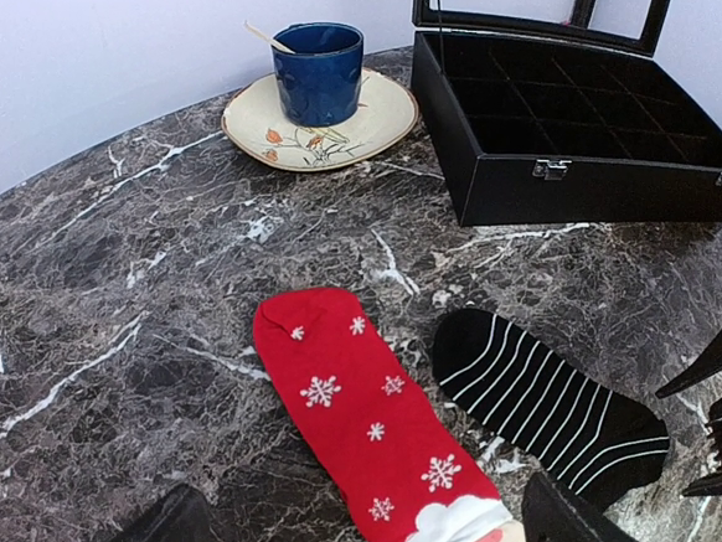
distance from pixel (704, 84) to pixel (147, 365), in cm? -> 89.7 centimeters.
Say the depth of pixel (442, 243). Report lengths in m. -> 0.343 meters.
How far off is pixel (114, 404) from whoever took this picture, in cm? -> 25.8 centimeters.
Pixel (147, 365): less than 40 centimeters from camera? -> Yes.
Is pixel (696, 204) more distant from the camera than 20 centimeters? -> Yes.
